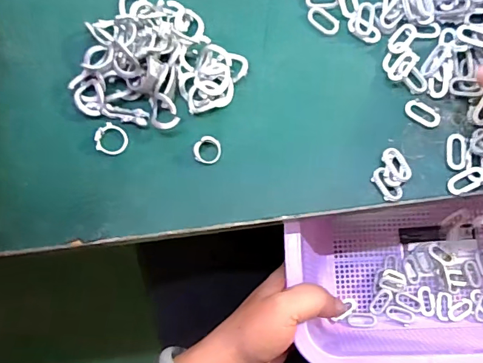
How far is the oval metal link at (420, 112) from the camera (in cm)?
29.8
